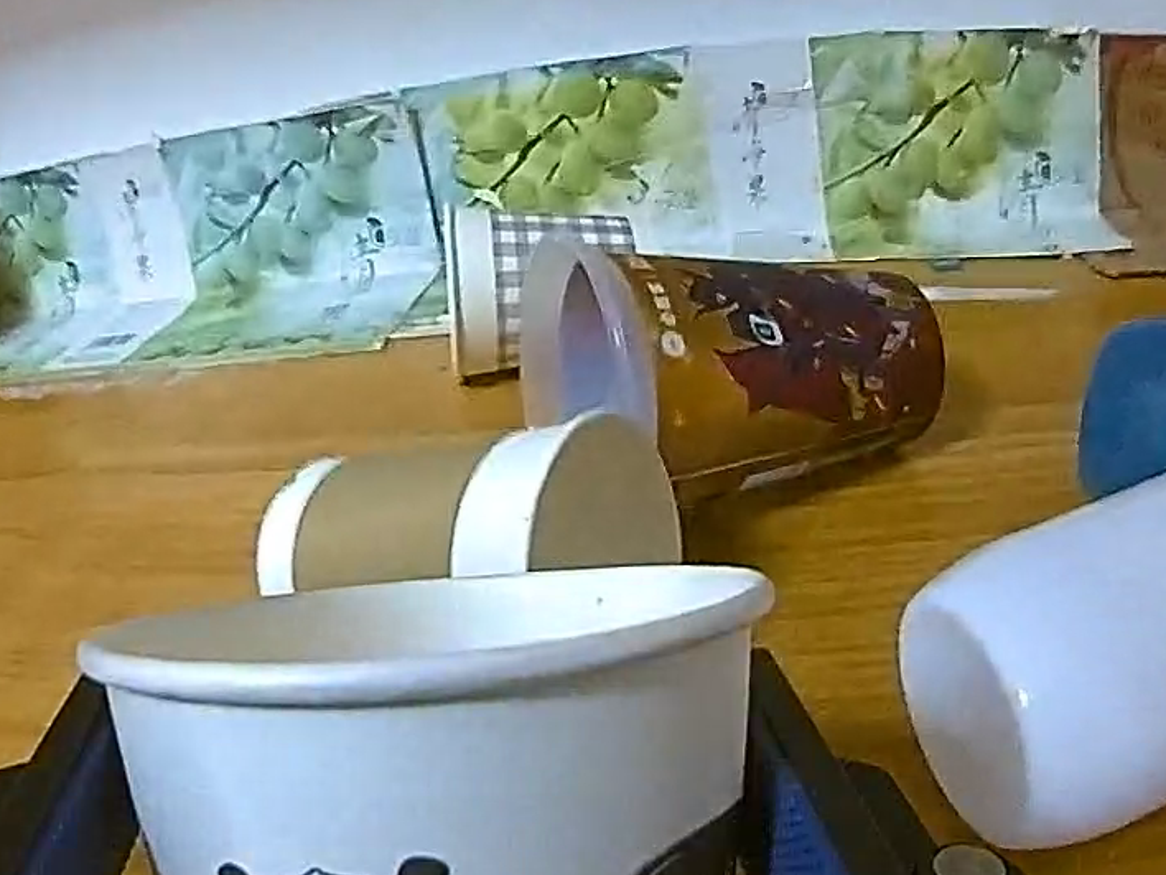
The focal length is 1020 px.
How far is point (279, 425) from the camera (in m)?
0.406
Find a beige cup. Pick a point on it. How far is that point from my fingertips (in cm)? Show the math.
Where the fingertips would meet: at (443, 682), depth ≈ 12.9 cm
Beige cup: at (580, 493), depth ≈ 19.9 cm
Ahead = object depth − fingertip depth = 19.9 − 12.9 = 7.0 cm
Right of the fingertips ≈ 2.8 cm
Down from the fingertips ≈ -1.9 cm
Straight-line distance = √(ahead² + right² + down²) = √(7.0² + 2.8² + (-1.9)²) = 7.8 cm
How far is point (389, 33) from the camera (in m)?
0.501
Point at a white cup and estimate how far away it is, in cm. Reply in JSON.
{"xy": [1110, 656], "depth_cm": 13.9}
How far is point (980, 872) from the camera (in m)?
0.072
